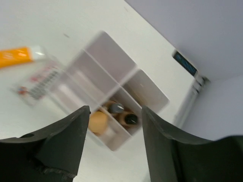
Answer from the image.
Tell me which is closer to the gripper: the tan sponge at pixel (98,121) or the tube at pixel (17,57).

The tan sponge.

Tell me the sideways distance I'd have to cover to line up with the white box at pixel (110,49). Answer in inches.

0.6 inches left.

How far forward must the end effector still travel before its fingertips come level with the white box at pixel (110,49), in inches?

About 6.4 inches.

